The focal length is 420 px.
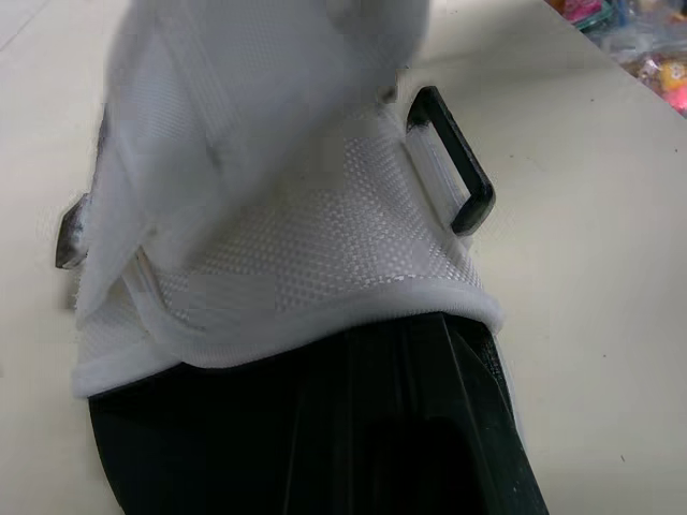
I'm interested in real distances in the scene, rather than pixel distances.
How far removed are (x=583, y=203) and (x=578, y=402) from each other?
66mm

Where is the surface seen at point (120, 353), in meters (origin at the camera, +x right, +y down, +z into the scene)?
(-0.061, 0.026, 0.114)

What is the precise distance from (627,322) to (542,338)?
2.2cm

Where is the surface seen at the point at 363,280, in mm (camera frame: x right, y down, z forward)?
(3, 4, 68)

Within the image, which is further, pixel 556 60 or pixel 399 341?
pixel 556 60

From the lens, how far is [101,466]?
104 mm

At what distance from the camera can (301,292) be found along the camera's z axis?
6.9cm

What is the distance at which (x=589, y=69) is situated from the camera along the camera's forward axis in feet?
0.595

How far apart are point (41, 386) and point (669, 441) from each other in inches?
6.04

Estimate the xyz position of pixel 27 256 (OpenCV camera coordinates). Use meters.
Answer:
(-0.115, -0.001, 0.150)

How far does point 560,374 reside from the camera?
0.325 feet

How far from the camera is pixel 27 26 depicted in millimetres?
338

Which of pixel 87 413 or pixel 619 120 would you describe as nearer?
pixel 87 413

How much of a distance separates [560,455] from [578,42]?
19.3cm

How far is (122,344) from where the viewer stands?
115 millimetres

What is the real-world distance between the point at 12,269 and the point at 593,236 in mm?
192

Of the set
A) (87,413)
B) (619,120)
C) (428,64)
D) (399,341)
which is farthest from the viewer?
(428,64)

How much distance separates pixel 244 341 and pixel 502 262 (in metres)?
0.079

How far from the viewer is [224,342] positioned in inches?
3.13

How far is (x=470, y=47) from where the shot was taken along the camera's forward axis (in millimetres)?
207

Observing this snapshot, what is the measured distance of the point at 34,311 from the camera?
0.432ft

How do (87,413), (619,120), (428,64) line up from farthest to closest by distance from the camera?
(428,64)
(619,120)
(87,413)

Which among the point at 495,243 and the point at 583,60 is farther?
the point at 583,60
